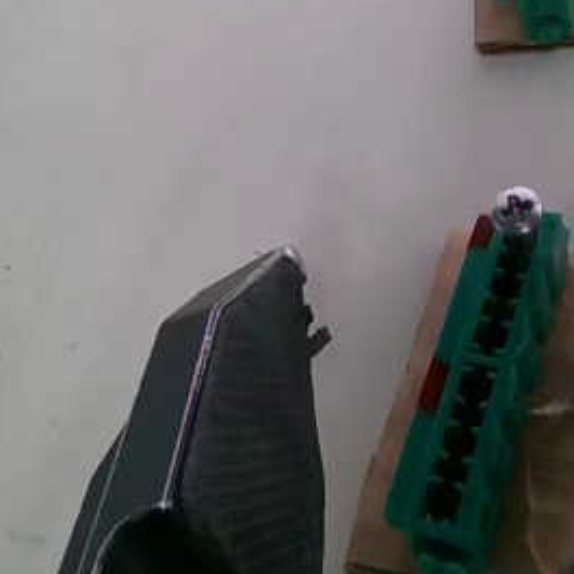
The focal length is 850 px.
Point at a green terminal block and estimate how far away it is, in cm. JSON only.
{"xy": [453, 473], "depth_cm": 9.5}
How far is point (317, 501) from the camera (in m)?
0.104
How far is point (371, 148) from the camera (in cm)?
14.4
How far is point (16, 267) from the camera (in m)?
0.154
